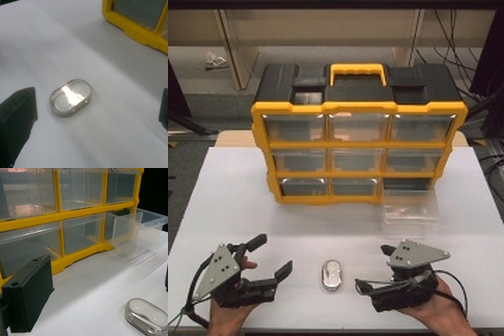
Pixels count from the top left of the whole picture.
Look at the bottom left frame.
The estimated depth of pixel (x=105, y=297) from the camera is 259 mm.
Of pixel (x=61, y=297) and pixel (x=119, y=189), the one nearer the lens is pixel (x=61, y=297).
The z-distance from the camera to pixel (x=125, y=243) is 340 mm.
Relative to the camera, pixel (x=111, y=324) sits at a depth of 213 mm.
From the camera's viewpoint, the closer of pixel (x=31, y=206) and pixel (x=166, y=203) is pixel (x=31, y=206).
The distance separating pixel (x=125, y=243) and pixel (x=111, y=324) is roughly 184 mm.
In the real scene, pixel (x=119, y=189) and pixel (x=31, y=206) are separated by 226 mm, point to point.
